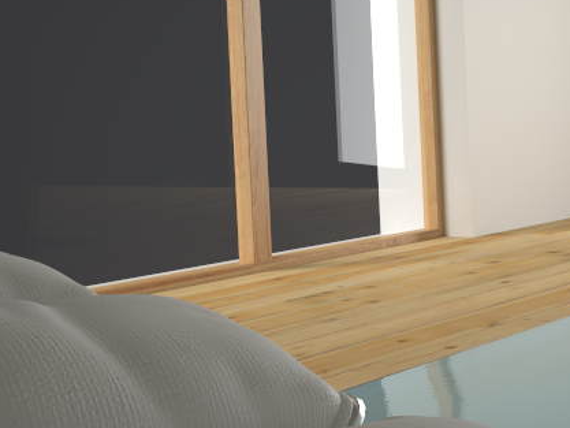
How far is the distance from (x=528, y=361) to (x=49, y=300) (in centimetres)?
179

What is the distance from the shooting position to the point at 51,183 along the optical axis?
321 cm

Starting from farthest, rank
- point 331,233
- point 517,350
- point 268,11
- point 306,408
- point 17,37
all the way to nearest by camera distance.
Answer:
1. point 331,233
2. point 268,11
3. point 17,37
4. point 517,350
5. point 306,408

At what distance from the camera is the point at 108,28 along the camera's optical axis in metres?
3.33

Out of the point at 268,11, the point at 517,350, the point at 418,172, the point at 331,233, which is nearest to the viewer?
the point at 517,350

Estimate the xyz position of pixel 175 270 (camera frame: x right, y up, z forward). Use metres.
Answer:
(-0.31, -0.16, 3.54)

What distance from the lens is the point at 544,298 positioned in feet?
9.73

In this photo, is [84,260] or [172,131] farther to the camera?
[172,131]

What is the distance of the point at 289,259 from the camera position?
3.86 meters

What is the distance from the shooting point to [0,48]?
10.1 ft

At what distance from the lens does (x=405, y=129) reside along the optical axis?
4.34 m

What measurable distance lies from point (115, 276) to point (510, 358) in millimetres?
1401

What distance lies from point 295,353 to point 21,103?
3.65 ft

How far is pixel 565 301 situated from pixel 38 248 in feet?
4.41

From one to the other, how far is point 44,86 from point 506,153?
2.02 metres

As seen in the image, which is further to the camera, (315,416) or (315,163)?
(315,163)

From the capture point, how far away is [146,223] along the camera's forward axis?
345 cm

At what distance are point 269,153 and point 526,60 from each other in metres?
1.37

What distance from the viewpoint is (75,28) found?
3.25 m

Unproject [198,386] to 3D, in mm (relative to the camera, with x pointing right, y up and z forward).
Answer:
(-30, -61, 440)

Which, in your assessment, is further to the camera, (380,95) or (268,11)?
(380,95)

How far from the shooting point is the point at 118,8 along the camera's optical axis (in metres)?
3.36

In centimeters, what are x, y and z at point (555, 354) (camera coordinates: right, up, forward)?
(52, -27, 231)
